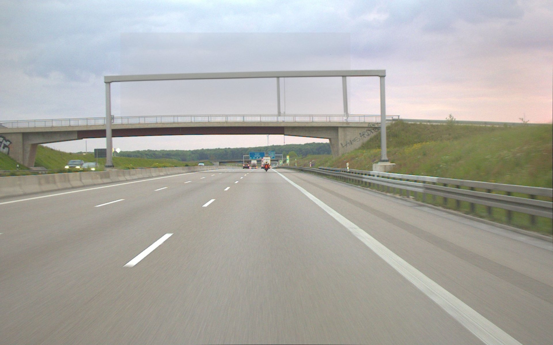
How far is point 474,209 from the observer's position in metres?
27.9

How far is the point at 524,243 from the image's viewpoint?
17935 mm

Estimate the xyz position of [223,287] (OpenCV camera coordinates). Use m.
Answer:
(-0.61, 1.41, 11.82)

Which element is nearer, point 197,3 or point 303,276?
point 303,276

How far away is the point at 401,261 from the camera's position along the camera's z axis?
14918mm

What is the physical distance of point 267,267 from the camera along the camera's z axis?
46.3ft

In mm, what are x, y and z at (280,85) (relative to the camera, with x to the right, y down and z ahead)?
(428, -6148, 73343)

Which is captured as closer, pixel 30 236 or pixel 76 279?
pixel 76 279

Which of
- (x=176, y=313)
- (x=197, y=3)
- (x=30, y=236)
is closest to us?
(x=176, y=313)

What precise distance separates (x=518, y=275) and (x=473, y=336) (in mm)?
4974

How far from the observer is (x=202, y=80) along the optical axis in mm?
73318

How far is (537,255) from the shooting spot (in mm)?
15877

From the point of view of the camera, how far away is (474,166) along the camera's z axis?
44.3 m

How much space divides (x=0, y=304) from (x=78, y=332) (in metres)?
2.02

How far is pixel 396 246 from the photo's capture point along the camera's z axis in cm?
1747

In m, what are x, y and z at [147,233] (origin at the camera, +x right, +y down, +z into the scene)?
(-2.62, 1.32, 20.39)

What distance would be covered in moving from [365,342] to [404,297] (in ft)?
9.47

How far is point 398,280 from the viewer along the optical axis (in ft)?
41.4

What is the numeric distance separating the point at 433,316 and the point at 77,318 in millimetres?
3501

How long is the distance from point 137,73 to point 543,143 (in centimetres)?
3964

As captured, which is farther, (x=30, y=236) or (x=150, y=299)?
(x=30, y=236)

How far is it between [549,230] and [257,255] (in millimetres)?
7151

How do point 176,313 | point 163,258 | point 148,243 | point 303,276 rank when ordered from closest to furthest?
point 176,313, point 303,276, point 163,258, point 148,243
